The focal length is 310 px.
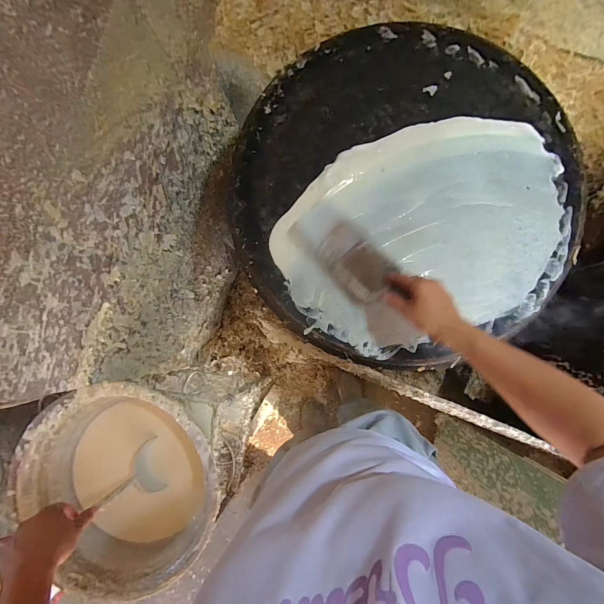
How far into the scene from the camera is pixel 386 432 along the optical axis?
19.45 inches

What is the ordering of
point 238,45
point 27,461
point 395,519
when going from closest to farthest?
point 395,519
point 27,461
point 238,45

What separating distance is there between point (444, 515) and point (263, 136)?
0.620 m

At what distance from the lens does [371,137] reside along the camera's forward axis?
56.8 centimetres

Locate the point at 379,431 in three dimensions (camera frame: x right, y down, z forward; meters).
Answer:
(0.128, 0.214, 0.479)

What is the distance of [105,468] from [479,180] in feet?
3.296

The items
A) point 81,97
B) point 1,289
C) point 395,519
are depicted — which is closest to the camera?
point 395,519

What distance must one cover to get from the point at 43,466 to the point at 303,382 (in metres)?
0.806

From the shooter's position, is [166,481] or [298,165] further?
[166,481]

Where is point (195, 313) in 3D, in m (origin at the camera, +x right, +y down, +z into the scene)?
(-0.337, 0.045, 1.019)

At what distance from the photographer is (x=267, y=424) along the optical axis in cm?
123.2

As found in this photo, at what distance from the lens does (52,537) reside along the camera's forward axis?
350mm

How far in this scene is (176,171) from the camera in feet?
2.463

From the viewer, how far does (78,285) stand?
0.562 m

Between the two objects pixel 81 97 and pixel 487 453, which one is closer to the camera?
pixel 81 97

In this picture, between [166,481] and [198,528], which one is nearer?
[198,528]

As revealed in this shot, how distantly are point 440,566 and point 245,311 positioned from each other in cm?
111.3

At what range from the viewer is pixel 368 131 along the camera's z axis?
568 millimetres

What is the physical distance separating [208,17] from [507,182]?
72.2cm

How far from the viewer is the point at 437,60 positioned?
1.897 feet

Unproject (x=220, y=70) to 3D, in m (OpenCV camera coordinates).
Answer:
(-0.194, -0.560, 0.813)

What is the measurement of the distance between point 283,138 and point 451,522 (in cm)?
60.7

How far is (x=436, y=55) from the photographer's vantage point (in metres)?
0.580
